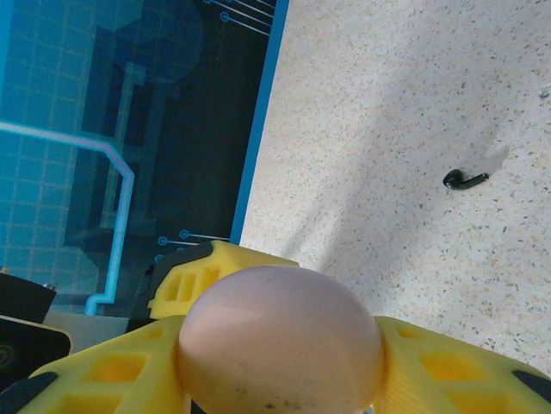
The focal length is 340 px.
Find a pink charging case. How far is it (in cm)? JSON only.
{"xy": [277, 332], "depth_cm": 7.0}
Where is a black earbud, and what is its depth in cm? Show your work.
Location: (455, 179)
Edge pixels: (445, 178), (480, 182)
Size in pixels = √((480 − 445)² + (182 − 178)²) = 35 px
Actual size ≈ 2.6 cm
Distance = focal length × actual size ÷ size in pixels = 340 × 2.6 ÷ 35 = 25.3 cm
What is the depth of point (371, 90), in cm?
37.6
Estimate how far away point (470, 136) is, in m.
0.265
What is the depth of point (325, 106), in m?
0.455
